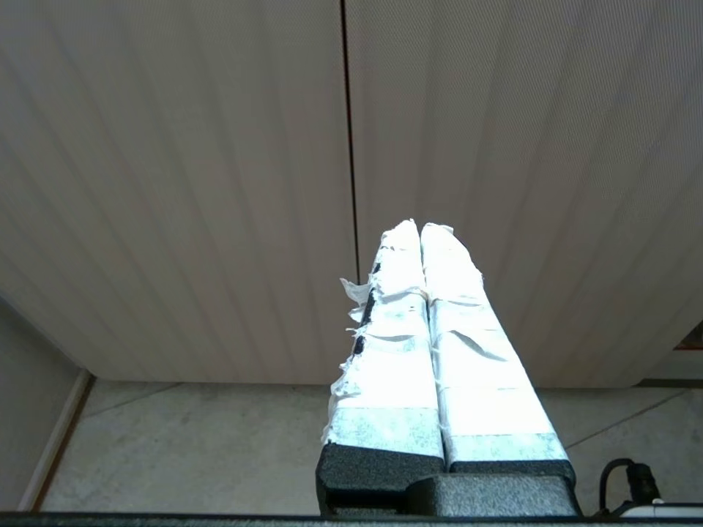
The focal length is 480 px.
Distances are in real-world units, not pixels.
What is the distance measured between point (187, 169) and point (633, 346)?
1.891 feet

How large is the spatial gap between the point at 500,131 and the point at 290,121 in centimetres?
15.8

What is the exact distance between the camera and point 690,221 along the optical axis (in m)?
0.418

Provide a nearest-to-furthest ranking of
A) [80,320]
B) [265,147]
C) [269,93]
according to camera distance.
[269,93], [265,147], [80,320]

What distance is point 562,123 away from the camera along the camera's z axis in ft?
1.135

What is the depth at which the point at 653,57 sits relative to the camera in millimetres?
302

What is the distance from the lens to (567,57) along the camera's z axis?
0.307 m

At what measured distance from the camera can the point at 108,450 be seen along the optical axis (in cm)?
74.2

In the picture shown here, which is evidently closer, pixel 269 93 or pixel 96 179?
pixel 269 93

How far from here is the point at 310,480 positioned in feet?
2.297

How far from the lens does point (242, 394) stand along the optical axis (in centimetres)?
78.9

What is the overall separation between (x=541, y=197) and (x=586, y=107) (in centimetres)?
9.0

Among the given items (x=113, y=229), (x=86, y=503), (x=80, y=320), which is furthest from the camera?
(x=86, y=503)

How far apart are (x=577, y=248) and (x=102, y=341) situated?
0.607 m

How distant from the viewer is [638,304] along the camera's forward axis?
0.529 metres

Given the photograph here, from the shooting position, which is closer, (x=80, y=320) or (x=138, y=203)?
(x=138, y=203)

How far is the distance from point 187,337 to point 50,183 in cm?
27.1

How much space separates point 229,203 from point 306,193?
7.2 centimetres

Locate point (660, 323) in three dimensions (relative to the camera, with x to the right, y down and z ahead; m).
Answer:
(0.379, 0.074, 0.557)

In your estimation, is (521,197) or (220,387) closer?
(521,197)

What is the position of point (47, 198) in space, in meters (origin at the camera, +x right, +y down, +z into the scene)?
(-0.272, -0.058, 0.443)

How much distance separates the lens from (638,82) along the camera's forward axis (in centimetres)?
31.6

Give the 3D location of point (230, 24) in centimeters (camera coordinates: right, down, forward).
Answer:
(-7.5, -15.0, 30.5)
